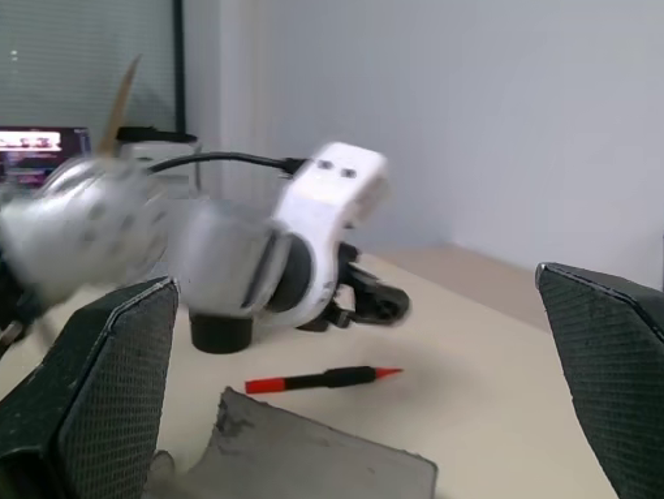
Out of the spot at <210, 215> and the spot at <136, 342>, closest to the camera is the spot at <136, 342>.
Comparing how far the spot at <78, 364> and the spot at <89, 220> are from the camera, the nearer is the spot at <78, 364>.
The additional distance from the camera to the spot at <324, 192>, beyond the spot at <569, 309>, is 24.4 cm.
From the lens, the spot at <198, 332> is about 50.4 cm away.
